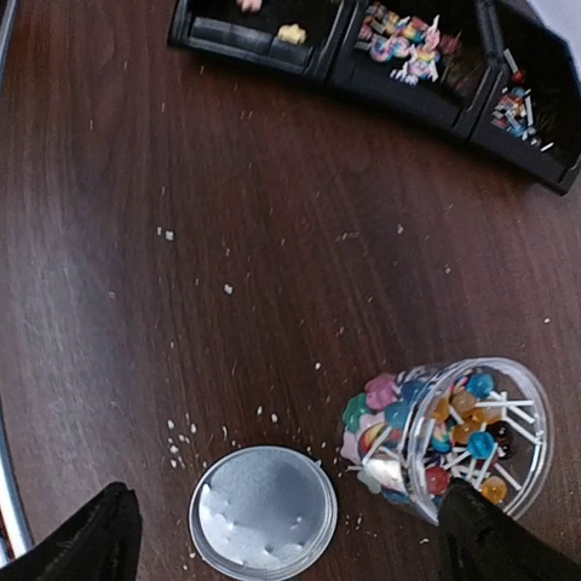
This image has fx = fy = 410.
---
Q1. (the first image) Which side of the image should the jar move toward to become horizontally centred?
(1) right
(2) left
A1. (2) left

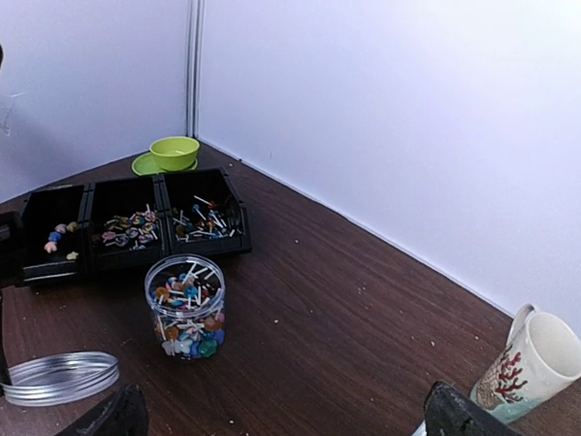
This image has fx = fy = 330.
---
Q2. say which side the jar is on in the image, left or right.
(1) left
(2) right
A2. (1) left

